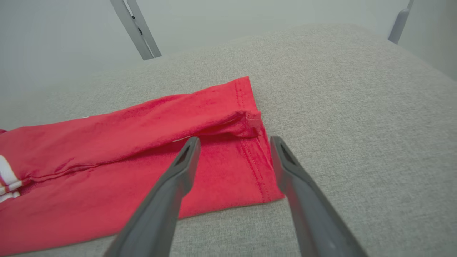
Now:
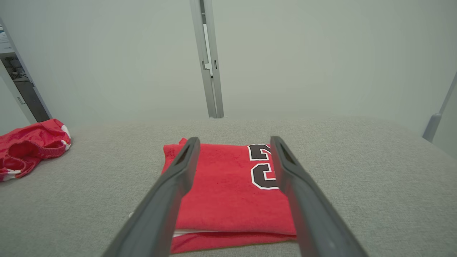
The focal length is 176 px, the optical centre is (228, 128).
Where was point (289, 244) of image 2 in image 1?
[184, 228]
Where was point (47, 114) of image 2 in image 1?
out of view
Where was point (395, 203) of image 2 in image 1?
[336, 136]
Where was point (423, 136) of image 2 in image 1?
[389, 38]
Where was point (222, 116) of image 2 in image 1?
[161, 58]
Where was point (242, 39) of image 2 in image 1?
out of view
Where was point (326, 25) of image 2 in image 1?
out of view
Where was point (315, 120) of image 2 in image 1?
[253, 39]
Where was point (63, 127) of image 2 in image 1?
out of view
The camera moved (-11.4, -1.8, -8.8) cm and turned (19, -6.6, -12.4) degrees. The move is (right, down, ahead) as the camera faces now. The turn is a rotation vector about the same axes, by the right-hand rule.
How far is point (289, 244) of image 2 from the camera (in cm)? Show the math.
Match in image 1: (184, 228)
Lens distortion: small
Corrected for the turn = (184, 228) rotated by (-19, 6.6, 12.4) degrees = (163, 306)
Shift in x = 163 - 289 = -126 px
Pixels from centre = 163 - 228 = -65 px
Depth = (focal length · move right - pixels from centre · move ahead) / shift = (176 · (-11.4) - (-65) · (-8.8)) / (-126) = (-2006.4 - 572) / (-126) = -2578.4 / (-126) = 20.5 cm
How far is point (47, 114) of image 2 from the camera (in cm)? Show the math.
Match in image 1: out of view, so can't triangulate
Depth ≈ 101.6 cm
